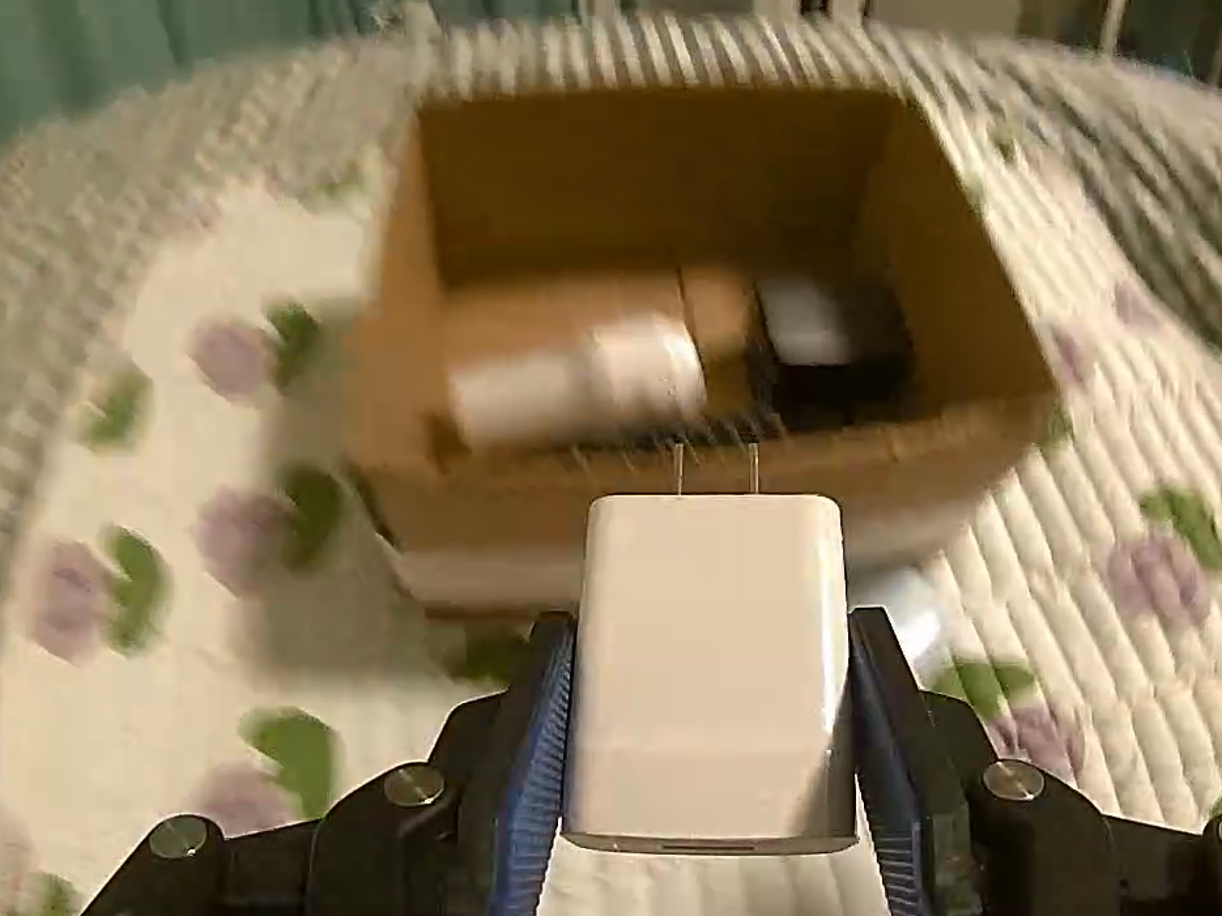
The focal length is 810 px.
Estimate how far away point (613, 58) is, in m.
0.531
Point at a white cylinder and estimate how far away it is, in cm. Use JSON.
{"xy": [583, 379], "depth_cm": 31.0}
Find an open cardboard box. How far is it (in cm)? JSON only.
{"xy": [949, 268], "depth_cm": 31.0}
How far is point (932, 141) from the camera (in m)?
0.313
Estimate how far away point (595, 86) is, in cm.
31.3
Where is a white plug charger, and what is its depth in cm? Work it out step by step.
Location: (714, 686)
Opposite edges: (575, 674), (848, 674)
Size in pixels = 848 − 575 = 273 px
Physical size ≈ 3.7 cm
Depth = focal length × physical size / size in pixels = 810 × 3.7 / 273 = 11.0 cm
